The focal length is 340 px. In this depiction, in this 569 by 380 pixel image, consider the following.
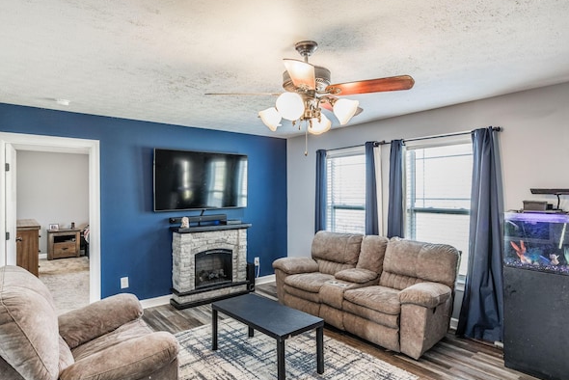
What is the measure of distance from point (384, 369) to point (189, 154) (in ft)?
11.4

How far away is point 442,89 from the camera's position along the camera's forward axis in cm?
325

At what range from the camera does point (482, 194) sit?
11.4 ft

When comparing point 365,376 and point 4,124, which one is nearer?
point 365,376

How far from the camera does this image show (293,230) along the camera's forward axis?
233 inches

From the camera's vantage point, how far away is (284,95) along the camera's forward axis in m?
2.02

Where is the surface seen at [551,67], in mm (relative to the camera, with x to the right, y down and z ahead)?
(2068, -947, 2725)

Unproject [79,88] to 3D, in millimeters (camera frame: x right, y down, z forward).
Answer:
(-1866, -927, 3099)

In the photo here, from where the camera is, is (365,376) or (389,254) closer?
(365,376)

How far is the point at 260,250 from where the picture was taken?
5723 millimetres

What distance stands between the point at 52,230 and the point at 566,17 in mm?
8916

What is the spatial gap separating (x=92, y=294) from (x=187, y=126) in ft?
8.21

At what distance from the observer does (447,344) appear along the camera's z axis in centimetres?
341

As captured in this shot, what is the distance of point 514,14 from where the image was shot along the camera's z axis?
75.0 inches

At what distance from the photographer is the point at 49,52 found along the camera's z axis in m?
2.32

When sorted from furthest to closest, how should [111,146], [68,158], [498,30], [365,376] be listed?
[68,158] → [111,146] → [365,376] → [498,30]

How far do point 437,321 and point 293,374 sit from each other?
56.6 inches

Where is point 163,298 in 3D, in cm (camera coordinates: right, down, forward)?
(-165, 148, 465)

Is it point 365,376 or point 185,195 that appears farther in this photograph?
point 185,195

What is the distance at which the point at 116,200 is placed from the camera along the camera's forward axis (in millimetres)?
4285

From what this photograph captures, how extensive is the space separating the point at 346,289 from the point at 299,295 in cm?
67

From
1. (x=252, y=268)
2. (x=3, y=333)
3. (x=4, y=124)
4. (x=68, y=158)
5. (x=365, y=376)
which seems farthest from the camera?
(x=68, y=158)

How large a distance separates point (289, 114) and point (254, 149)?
3605 millimetres
